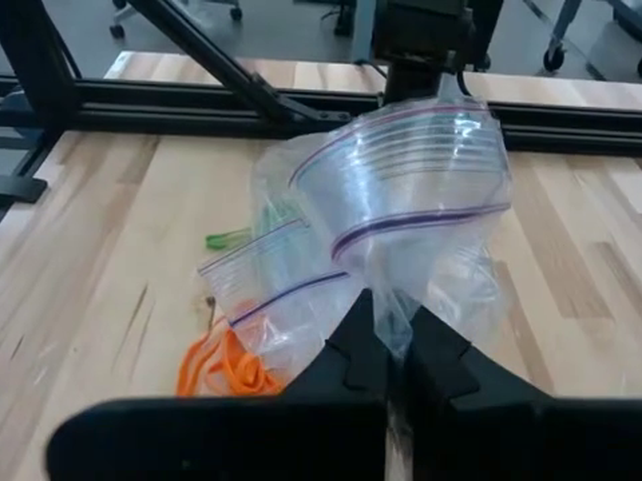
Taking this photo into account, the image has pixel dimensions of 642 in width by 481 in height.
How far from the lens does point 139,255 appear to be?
345 millimetres

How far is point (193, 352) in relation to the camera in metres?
0.287

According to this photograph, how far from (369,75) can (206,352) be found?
1.405ft

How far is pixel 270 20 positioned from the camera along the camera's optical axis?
2341 mm

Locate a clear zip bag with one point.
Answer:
(391, 189)

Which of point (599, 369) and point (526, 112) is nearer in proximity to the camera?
point (599, 369)

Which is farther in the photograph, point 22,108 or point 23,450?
point 22,108

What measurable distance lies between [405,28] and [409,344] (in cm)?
37.3

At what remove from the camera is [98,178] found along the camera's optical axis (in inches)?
15.96

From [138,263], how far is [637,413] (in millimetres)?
347

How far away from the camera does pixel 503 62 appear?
219.5 cm

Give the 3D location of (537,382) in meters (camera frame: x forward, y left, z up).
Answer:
(0.284, -0.146, -0.096)

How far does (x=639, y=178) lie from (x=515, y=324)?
0.273m

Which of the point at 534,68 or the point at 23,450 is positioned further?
the point at 534,68

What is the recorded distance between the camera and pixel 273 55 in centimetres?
206.8

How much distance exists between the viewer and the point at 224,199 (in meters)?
0.393

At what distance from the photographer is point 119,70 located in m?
0.541

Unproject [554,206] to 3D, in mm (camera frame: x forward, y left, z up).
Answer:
(409, -229, 33)
